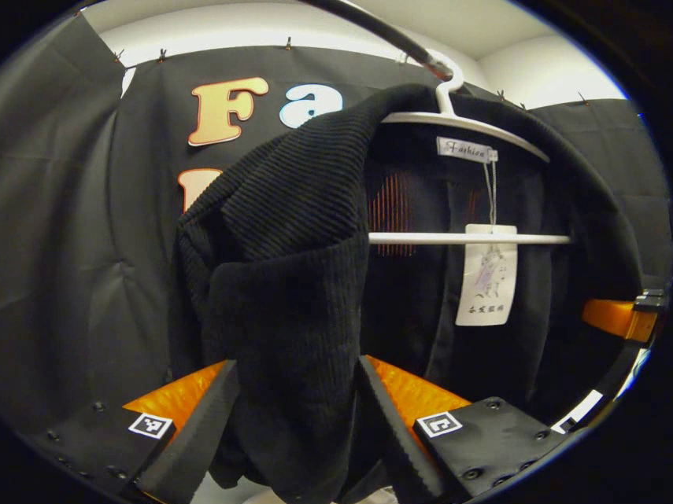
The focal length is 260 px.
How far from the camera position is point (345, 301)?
129 millimetres

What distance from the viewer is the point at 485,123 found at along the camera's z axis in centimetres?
14.5

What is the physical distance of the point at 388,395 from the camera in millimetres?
97

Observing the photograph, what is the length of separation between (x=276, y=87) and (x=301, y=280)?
35.46 inches

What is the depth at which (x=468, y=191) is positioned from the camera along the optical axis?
0.537ft

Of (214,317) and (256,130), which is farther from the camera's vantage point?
(256,130)

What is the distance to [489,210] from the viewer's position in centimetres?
16.7

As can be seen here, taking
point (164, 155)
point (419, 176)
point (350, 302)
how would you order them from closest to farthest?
1. point (350, 302)
2. point (419, 176)
3. point (164, 155)

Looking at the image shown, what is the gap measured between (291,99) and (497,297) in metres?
0.876

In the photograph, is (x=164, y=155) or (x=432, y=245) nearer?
(x=432, y=245)

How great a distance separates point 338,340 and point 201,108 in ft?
3.024

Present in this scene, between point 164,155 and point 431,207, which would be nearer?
point 431,207

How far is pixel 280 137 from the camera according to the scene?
5.81 inches

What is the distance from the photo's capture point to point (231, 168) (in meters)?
0.154

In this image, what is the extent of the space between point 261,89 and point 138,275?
0.866 m

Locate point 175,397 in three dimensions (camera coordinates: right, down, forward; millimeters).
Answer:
(-69, 77, 78)

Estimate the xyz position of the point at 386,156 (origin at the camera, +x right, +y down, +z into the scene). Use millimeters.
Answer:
(38, -75, 164)

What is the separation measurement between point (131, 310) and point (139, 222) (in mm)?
355

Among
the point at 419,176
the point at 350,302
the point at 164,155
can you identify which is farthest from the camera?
the point at 164,155

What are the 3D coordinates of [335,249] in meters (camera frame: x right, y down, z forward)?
(0.000, -0.001, 0.125)

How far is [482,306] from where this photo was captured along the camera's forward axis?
0.169 meters

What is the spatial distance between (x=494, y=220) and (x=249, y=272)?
180mm

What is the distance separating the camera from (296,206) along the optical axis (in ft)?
0.428
